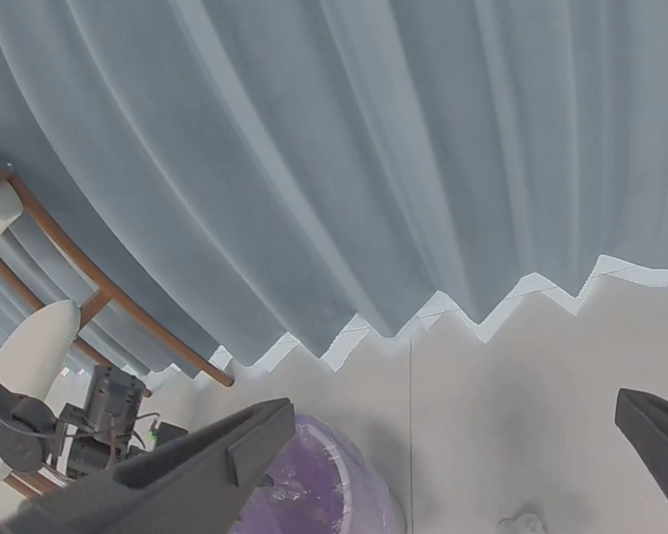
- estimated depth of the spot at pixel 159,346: 0.900 m
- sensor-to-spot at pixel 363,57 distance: 0.427 m
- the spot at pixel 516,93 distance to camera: 0.423 m
